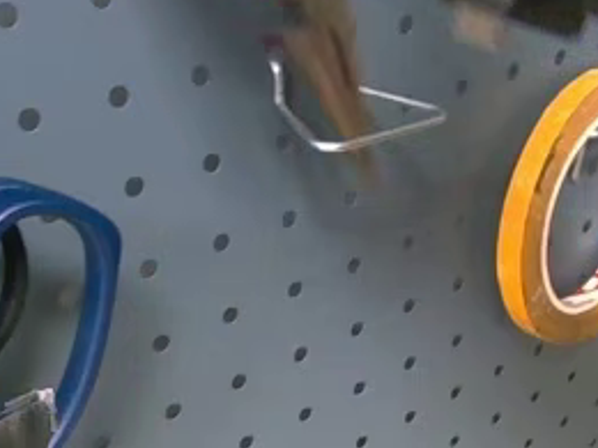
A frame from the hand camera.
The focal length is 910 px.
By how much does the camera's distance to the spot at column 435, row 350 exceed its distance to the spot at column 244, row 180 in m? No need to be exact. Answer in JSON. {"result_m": 0.08}
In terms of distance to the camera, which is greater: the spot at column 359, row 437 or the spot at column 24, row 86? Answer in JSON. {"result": "spot at column 359, row 437"}
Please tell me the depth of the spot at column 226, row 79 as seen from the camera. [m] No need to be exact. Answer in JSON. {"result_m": 0.24}
